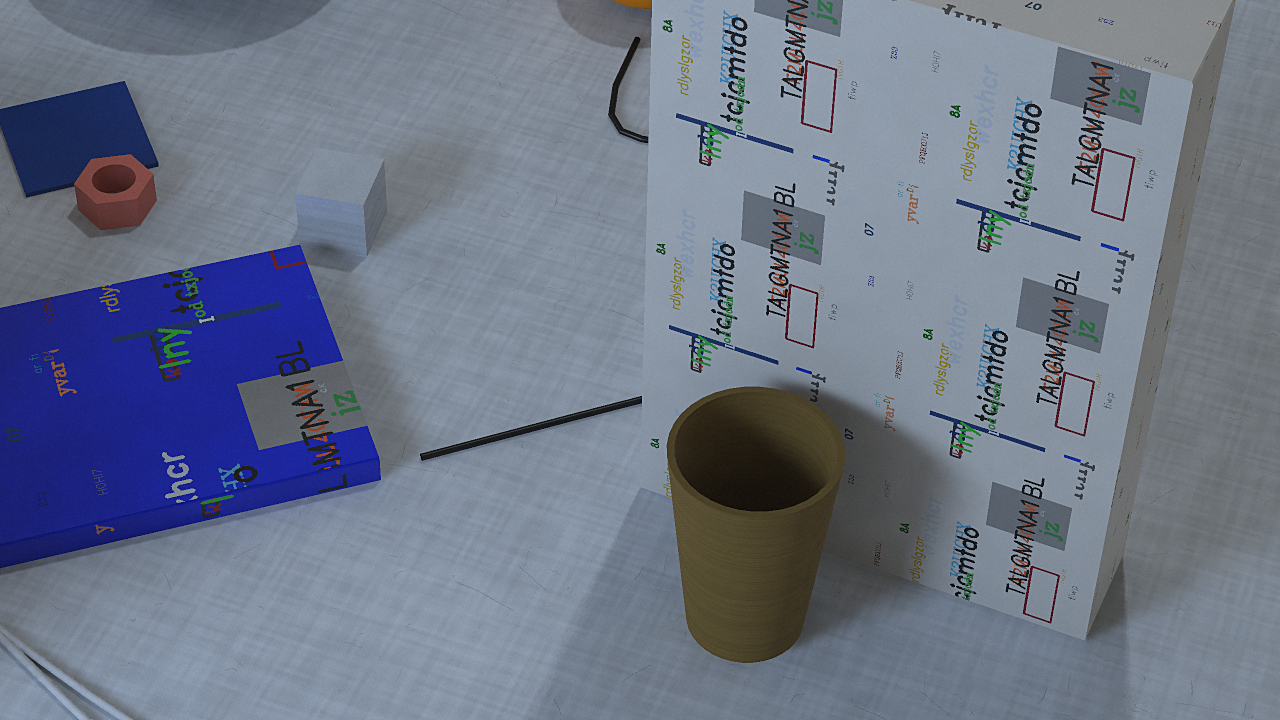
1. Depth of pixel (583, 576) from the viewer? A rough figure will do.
Its depth is about 1.2 m.
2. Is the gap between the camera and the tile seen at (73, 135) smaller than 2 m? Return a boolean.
true
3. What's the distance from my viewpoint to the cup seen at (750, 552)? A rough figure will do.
It's about 1.2 m away.
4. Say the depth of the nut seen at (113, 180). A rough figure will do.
I'd say 1.4 m.
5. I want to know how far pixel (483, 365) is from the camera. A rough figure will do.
The camera is 1.3 m from pixel (483, 365).
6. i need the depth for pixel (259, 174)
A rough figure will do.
Maybe 1.4 m.
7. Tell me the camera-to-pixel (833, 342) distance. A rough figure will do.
Maybe 1.2 m.
